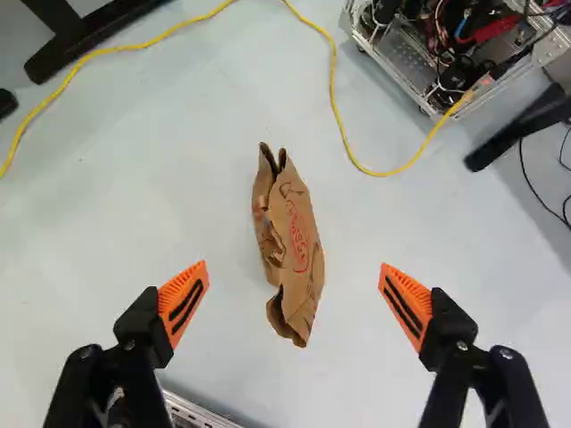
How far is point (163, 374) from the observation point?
649mm

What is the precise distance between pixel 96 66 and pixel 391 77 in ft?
3.366

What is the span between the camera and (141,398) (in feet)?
0.272

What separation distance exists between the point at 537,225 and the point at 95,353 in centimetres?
123.7

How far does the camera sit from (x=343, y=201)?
72.7 cm

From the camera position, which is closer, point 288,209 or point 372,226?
point 288,209

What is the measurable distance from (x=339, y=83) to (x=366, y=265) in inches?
25.52

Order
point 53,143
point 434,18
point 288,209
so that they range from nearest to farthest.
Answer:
point 288,209 < point 434,18 < point 53,143

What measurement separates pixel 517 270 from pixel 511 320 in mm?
182

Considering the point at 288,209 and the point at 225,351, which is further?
the point at 225,351

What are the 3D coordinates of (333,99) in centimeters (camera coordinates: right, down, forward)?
(14.0, -43.9, 74.9)

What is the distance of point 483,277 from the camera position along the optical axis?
29.55 inches

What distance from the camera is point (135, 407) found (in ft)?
0.261

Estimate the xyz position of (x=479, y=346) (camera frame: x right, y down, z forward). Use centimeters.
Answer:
(65.3, 43.2, 73.1)

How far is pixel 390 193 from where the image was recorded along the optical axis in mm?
743

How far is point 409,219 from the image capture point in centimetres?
74.2

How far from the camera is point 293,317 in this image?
0.393 meters

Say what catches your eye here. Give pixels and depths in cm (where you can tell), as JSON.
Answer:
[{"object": "yellow cable", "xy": [333, 80]}, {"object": "floor", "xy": [134, 205], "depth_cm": 66.7}, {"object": "bag", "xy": [301, 240]}]
